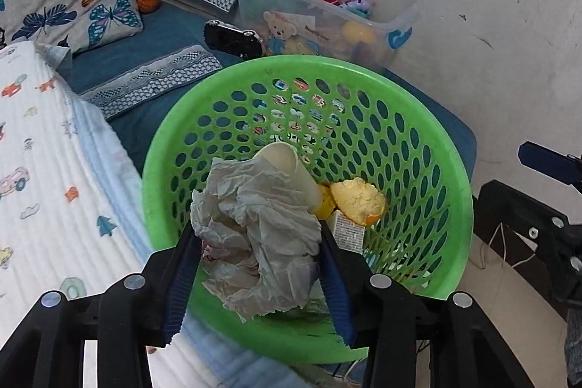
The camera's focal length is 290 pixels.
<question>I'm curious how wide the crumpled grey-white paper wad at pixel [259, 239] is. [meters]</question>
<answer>Edge to edge, the crumpled grey-white paper wad at pixel [259, 239] spans 0.04 meters.</answer>
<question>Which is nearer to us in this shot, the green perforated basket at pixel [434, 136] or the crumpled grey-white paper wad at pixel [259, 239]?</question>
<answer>Comparing how far the green perforated basket at pixel [434, 136] and the crumpled grey-white paper wad at pixel [259, 239] are from the camera, the nearer is the crumpled grey-white paper wad.</answer>
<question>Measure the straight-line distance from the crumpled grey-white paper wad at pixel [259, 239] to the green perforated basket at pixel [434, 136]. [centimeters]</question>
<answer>Taking depth into account, the crumpled grey-white paper wad at pixel [259, 239] and the green perforated basket at pixel [434, 136] are 23 centimeters apart.</answer>
